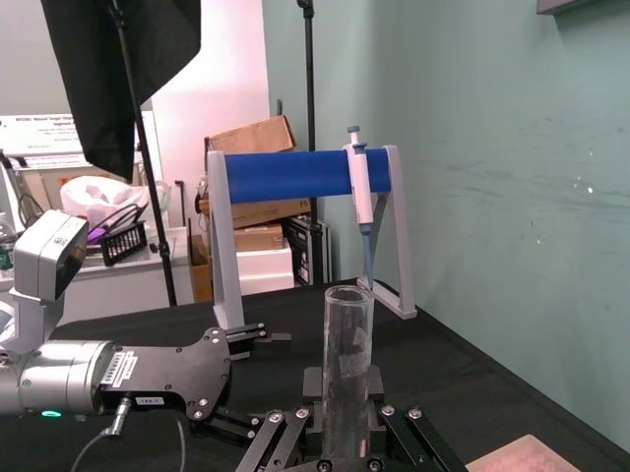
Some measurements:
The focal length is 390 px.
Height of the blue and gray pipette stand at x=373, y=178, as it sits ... 26.5 cm.
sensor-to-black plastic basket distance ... 116.6 cm.
